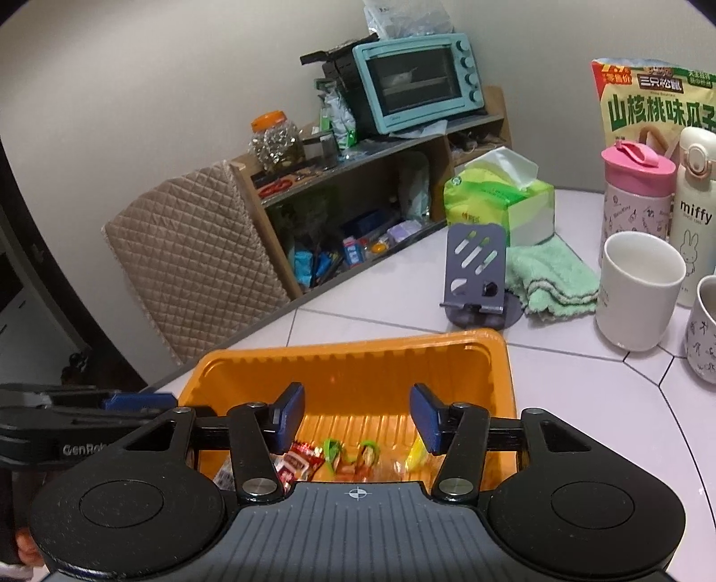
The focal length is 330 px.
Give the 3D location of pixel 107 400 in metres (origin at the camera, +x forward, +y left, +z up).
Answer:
(0.179, 0.173, -0.063)

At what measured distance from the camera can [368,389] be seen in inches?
10.57

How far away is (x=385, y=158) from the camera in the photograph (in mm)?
1213

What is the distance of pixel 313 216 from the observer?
1198 mm

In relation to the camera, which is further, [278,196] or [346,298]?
[278,196]

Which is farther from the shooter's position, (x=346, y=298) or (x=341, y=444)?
(x=346, y=298)

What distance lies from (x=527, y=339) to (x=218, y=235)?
86.1 cm

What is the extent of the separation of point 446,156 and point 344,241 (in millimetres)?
426

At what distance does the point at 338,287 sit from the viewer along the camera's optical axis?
0.47 meters

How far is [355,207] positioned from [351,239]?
0.26 metres

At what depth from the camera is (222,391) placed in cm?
30.5

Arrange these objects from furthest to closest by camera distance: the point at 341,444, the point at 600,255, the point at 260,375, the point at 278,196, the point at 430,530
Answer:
1. the point at 278,196
2. the point at 600,255
3. the point at 260,375
4. the point at 341,444
5. the point at 430,530

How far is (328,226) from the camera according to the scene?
1.22m

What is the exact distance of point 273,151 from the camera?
88.3cm

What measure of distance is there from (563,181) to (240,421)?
1191mm

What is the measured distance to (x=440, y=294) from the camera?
1.272 ft

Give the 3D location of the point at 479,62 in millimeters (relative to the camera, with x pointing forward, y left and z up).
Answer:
(892, -432, 872)

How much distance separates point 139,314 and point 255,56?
3.428ft

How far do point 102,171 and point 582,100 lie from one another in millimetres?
1540

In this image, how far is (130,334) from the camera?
3.687 ft

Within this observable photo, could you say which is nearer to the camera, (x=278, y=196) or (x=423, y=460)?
(x=423, y=460)

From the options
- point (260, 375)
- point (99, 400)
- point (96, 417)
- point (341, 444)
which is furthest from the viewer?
point (260, 375)

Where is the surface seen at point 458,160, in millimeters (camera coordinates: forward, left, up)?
(967, -324, 475)
